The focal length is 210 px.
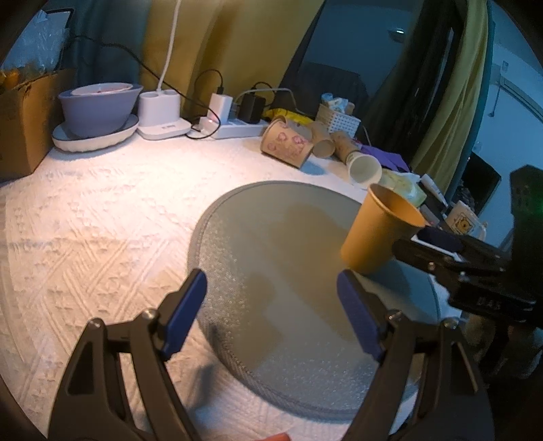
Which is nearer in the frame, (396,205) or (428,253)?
(428,253)

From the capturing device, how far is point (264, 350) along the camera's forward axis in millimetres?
121

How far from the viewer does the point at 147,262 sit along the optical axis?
0.468 ft

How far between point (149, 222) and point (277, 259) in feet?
0.418

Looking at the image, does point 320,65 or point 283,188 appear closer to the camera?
point 283,188

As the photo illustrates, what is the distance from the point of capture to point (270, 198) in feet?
0.874

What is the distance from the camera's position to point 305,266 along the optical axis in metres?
0.194

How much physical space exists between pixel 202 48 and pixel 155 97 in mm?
140

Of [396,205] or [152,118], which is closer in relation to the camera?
[396,205]

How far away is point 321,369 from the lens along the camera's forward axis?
0.385 ft

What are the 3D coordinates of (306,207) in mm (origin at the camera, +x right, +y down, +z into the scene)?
(47, -15, 276)

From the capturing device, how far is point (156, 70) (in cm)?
28.2

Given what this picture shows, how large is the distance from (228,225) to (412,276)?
0.245 metres

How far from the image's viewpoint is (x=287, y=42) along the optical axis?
36.0 centimetres

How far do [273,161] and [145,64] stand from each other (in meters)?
0.337

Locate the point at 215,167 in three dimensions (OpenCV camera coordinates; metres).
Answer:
(-0.083, -0.077, 0.296)

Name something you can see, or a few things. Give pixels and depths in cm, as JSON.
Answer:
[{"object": "cup", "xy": [382, 230], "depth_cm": 16.3}]

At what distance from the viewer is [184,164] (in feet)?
0.897
